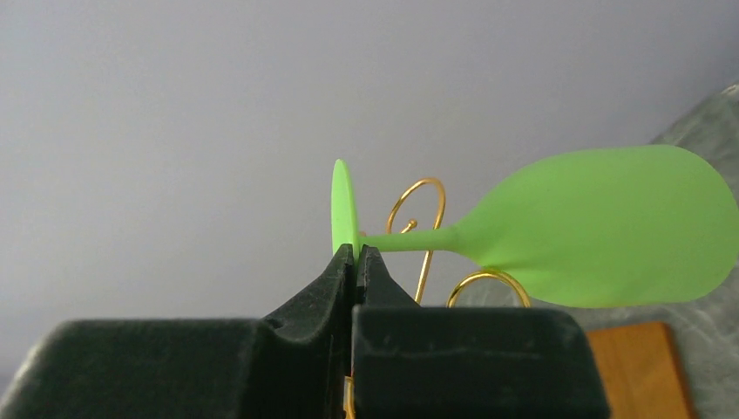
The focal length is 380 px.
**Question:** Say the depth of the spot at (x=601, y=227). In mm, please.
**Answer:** 151mm

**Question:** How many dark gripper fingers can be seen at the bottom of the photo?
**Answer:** Two fingers

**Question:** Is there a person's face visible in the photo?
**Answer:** No, there isn't

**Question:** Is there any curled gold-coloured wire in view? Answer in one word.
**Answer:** Yes

